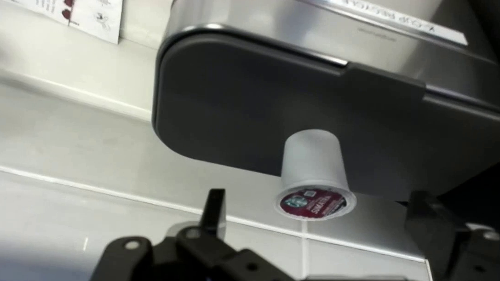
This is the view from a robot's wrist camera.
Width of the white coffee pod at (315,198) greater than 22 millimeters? Yes.
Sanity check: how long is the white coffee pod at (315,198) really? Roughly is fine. Roughly 61 millimeters.
